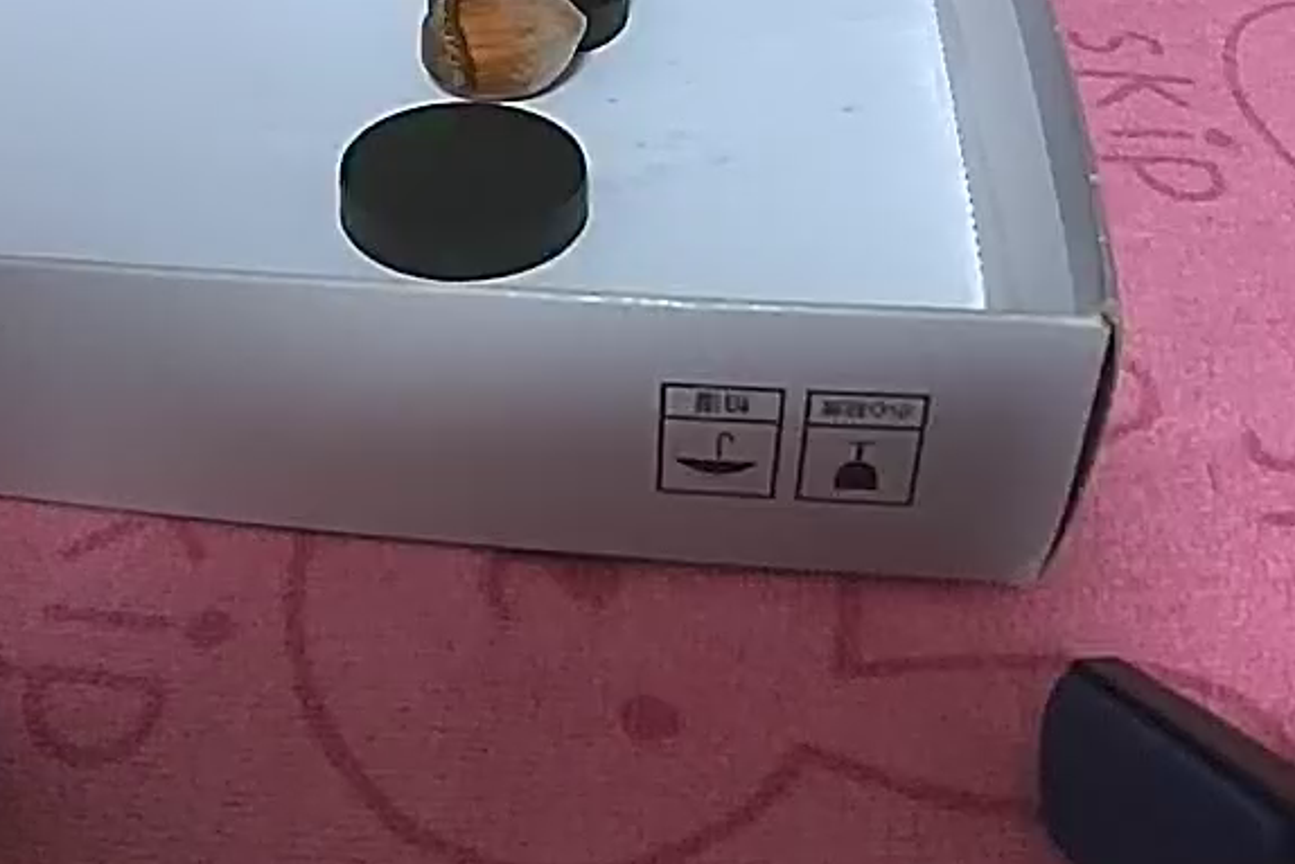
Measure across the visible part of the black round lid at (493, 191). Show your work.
Physical span ≈ 3.4 cm
Endpoints: (339, 191), (587, 191)
Span in the image = 587 - 339 = 248 px
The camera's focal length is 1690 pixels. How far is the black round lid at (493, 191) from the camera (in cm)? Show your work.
Distance = focal length * physical span / span in the image = 1690 * 3.4 / 248 = 23.2 cm
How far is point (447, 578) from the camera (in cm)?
17.7
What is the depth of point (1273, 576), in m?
0.177
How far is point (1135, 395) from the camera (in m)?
0.203
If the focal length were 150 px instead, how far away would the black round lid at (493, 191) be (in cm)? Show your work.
Distance = focal length * physical span / span in the image = 150 * 3.4 / 248 = 2.1 cm
